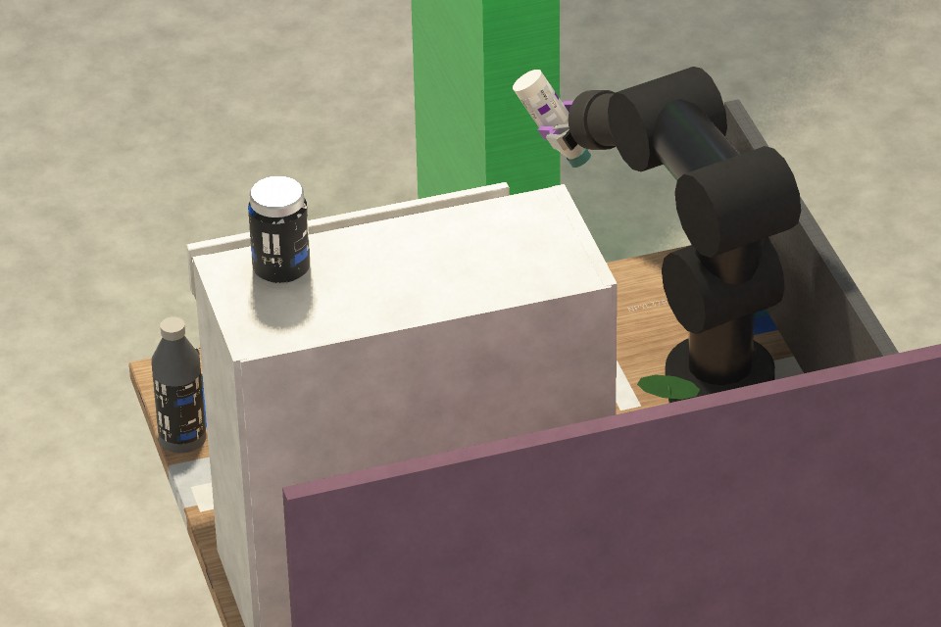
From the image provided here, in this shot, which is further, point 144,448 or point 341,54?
point 341,54

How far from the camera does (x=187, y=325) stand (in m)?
6.031

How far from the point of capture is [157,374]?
4.537 meters

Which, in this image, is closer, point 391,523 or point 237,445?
point 391,523

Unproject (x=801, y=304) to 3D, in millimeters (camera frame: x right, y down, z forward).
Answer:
(416, -12, 4656)

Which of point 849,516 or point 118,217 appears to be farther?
point 118,217

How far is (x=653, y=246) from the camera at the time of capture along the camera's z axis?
6.170m

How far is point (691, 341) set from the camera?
15.168ft

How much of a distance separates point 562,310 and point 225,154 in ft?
7.682

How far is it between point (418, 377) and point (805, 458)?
1.579ft

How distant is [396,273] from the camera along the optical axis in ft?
13.624

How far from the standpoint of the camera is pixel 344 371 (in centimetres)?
408.9

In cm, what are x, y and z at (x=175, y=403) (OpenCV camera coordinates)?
(-36.2, 11.0, 455.4)

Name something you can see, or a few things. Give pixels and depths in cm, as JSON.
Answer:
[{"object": "jar", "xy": [278, 229], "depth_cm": 408.8}]

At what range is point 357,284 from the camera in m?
4.139

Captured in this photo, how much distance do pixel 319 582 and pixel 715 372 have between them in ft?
3.211

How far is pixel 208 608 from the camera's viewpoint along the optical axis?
5512 mm

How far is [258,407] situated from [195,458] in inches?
20.91
